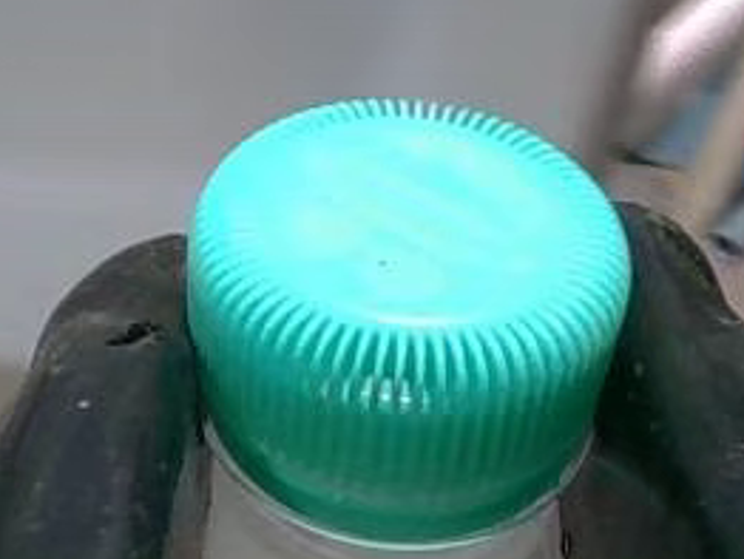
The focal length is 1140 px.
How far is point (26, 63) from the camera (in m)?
0.313
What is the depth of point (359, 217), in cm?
8.0
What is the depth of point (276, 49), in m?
0.312
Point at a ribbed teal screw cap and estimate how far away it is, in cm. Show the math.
Position in the image: (410, 268)
Opposite edges: (189, 298), (612, 345)
Apparent size = √((612 − 189)² + (345 − 298)²) = 426 px
Actual size ≈ 2.8 cm
Depth = focal length × actual size / apparent size = 1140 × 2.8 / 426 = 7.5 cm
